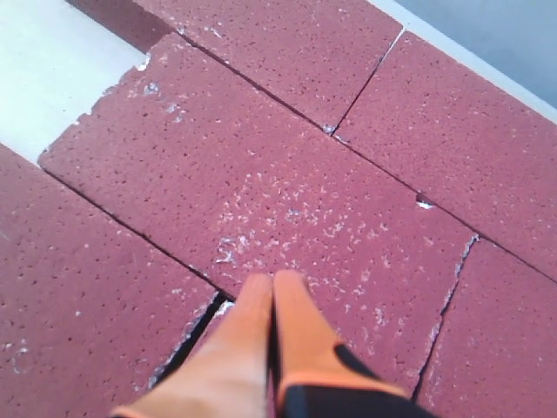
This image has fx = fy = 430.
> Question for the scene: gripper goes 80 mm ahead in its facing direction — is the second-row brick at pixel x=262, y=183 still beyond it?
yes
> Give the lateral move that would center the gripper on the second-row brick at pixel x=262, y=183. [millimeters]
left: 7 mm
